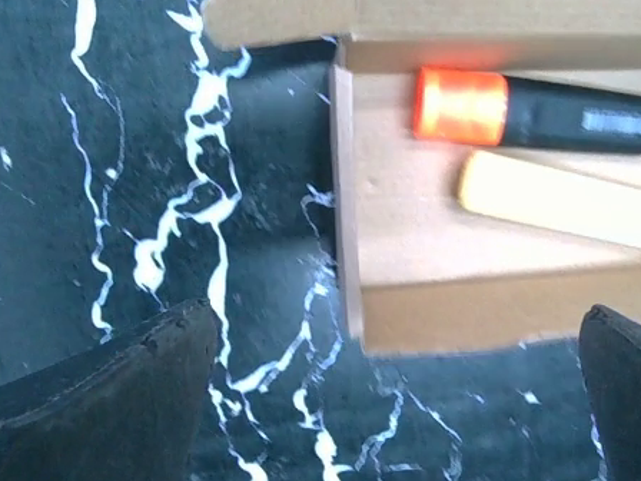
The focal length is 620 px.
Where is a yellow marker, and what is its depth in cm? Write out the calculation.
Location: (590, 205)
Opposite edges: (580, 236), (593, 178)
Apparent span = sqrt((593 - 580)^2 + (236 - 178)^2) = 59 px
True span ≈ 2.4 cm
Distance from the camera = focal length * true span / apparent span = 620 * 2.4 / 59 = 25.2 cm
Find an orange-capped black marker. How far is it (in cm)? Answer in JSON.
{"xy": [540, 115], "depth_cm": 24.1}
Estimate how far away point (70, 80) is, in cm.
22.5
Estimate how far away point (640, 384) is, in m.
0.113
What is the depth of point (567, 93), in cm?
24.4
